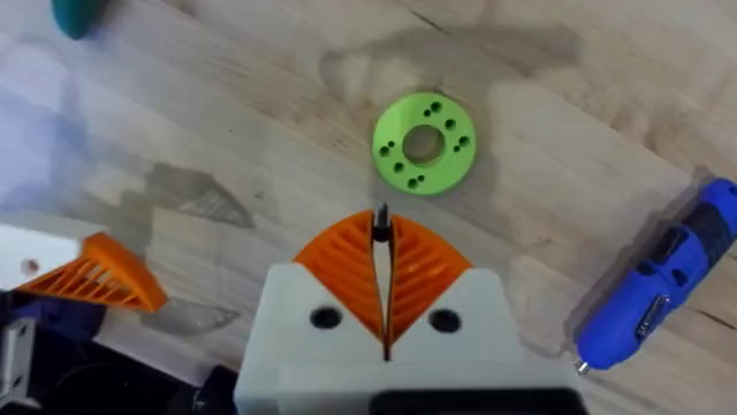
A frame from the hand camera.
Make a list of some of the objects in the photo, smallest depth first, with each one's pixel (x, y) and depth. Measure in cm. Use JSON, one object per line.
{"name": "lime green round disc", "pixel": [456, 157], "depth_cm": 36.0}
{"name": "blue electric screwdriver", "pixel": [688, 250], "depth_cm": 36.7}

